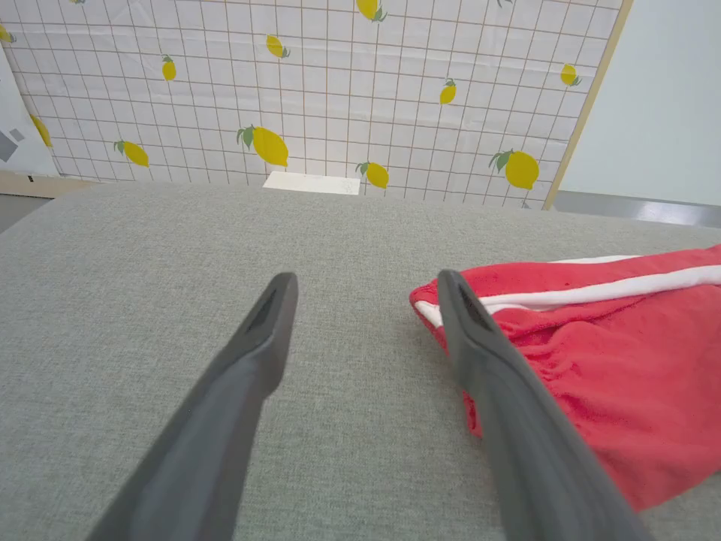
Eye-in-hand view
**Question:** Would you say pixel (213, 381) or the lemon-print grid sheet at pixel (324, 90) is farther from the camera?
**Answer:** lemon-print grid sheet at pixel (324, 90)

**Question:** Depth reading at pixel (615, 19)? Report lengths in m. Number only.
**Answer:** 0.655

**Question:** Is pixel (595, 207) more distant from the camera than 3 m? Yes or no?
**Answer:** No.

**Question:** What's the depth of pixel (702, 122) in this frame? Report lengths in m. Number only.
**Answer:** 0.922

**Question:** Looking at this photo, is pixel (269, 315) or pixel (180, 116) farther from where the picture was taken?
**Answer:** pixel (180, 116)

